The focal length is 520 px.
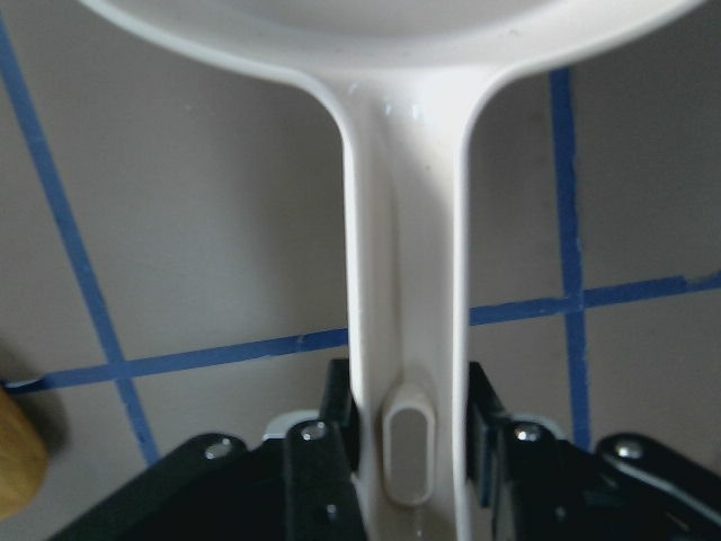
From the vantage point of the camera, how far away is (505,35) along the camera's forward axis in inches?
6.52

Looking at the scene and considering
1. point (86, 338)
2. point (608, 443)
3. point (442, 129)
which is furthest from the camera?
point (86, 338)

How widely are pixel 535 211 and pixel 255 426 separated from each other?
178mm

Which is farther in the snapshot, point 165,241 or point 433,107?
point 165,241

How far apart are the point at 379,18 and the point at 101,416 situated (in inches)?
9.41

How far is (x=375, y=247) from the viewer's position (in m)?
0.15

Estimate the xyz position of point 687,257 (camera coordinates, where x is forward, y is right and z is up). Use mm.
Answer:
(248, 154, 6)

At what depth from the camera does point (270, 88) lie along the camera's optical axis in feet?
0.76

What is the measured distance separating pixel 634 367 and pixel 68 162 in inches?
11.48

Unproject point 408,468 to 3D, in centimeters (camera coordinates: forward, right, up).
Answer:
(15.0, 1.2, -5.7)

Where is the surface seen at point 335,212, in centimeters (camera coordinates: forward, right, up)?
(24.7, -1.4, 2.7)

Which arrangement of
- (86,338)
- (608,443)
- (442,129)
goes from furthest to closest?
(86,338), (442,129), (608,443)

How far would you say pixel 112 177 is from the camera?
24.3cm

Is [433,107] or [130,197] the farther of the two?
[130,197]

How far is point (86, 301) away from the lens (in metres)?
0.26

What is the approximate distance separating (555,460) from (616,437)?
1.7cm

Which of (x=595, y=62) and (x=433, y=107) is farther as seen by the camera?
(x=595, y=62)

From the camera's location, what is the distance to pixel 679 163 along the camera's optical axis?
23.8 cm

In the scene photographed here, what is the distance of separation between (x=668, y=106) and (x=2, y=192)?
30.8 centimetres

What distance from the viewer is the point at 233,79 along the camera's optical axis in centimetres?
23.1

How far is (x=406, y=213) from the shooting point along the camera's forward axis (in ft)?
0.49

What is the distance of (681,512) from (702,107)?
0.671ft

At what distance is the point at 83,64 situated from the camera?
0.752ft
